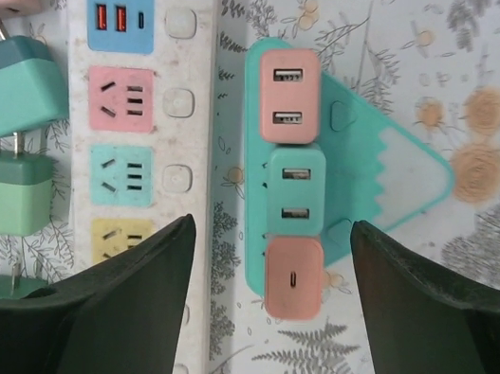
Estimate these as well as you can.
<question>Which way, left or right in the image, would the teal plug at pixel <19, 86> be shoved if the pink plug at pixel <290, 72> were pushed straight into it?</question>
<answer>left</answer>
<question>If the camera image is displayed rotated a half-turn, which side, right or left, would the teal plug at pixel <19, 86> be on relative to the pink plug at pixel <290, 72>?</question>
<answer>right</answer>
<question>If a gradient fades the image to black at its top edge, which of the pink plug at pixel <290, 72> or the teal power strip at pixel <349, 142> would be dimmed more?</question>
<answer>the pink plug</answer>
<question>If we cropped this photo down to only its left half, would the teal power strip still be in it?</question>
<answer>no</answer>
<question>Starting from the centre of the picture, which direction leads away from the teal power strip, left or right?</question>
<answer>left</answer>
